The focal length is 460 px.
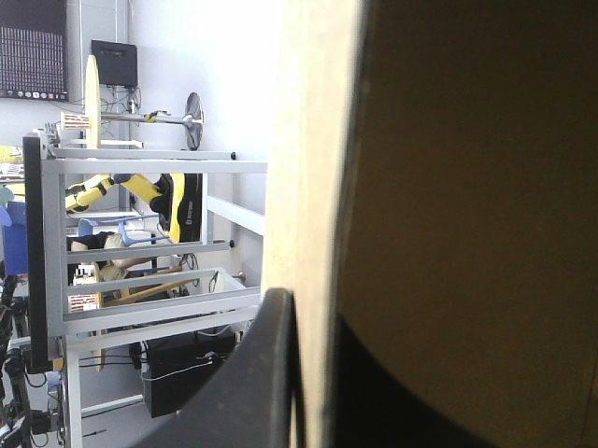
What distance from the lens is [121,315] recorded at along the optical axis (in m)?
1.341

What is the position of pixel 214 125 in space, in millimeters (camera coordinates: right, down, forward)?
(-421, -395, 2408)

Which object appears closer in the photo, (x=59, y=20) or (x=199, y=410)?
(x=199, y=410)

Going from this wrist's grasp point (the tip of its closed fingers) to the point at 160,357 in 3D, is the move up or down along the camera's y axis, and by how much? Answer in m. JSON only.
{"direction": "down", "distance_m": 0.714}

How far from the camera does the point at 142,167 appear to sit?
1.341 meters

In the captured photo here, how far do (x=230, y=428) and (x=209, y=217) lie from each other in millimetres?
2374

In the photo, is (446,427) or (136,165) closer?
(446,427)

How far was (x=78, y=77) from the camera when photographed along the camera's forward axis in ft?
13.013

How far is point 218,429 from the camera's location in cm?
6.2

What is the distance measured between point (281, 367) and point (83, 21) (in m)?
4.485

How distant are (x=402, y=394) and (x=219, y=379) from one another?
0.097ft

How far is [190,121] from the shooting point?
2647 millimetres

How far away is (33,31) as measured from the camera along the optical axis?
3770mm

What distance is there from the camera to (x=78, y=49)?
3.945 metres

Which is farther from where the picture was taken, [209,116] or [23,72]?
[23,72]

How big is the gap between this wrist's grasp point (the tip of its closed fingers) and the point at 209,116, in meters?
2.424

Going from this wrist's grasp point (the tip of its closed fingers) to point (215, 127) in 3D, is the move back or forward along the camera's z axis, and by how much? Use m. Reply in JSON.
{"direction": "forward", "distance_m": 2.276}

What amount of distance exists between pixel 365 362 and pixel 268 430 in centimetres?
2.5

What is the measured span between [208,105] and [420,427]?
2.499 meters

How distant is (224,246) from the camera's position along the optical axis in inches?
90.95

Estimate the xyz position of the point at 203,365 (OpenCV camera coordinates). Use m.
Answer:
(-0.457, 0.819, 2.309)

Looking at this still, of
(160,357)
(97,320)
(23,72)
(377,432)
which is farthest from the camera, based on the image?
(23,72)

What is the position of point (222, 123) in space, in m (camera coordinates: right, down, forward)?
(-0.361, -0.388, 2.307)

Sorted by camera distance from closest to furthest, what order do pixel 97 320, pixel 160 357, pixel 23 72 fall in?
pixel 97 320 < pixel 160 357 < pixel 23 72

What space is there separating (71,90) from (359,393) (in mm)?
4430

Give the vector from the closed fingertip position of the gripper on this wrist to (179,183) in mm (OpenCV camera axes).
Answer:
(-613, -126, 2332)

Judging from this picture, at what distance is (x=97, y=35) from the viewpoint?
3960 millimetres
